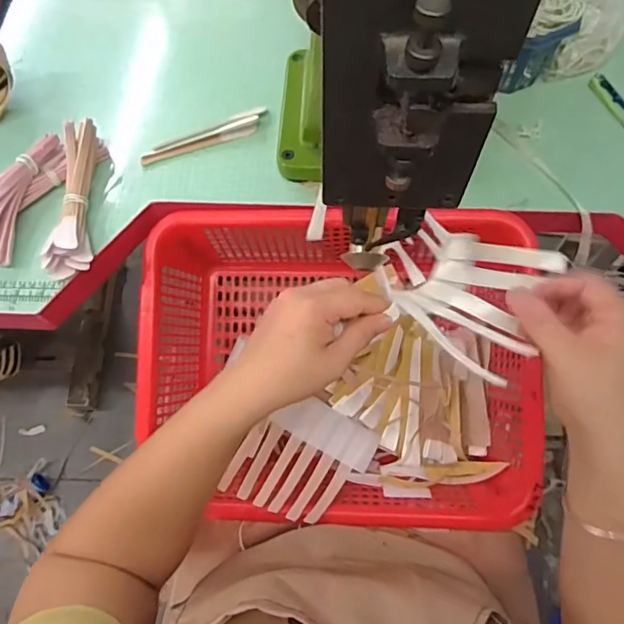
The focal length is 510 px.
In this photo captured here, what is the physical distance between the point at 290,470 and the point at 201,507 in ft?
0.612

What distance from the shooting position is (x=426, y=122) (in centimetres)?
21.9

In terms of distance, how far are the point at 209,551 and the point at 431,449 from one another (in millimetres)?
274

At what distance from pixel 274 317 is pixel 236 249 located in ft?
2.504

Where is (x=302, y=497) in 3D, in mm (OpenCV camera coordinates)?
(-10, 195, 538)

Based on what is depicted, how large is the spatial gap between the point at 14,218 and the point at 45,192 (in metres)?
0.045

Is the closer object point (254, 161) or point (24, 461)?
point (254, 161)

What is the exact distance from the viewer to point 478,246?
0.423 meters

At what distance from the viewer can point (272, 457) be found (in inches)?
22.87

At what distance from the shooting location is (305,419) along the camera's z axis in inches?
23.90

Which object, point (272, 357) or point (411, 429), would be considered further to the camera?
point (411, 429)

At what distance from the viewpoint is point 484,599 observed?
0.495 meters

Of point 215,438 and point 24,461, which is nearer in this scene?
point 215,438

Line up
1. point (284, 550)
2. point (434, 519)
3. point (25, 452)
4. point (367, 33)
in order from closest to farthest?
point (367, 33), point (284, 550), point (434, 519), point (25, 452)

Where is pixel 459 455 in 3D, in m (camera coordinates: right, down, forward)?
(0.174, 0.169, 0.603)

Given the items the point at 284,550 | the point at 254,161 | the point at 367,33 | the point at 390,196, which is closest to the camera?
the point at 367,33

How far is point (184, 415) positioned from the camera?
0.370 metres

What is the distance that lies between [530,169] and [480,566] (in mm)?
431

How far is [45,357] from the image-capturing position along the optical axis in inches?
49.08

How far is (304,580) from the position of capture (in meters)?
0.332

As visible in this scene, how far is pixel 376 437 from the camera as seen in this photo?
0.592 m

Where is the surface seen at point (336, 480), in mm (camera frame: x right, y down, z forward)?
(27, 185, 558)

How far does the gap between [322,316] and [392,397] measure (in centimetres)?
29.6
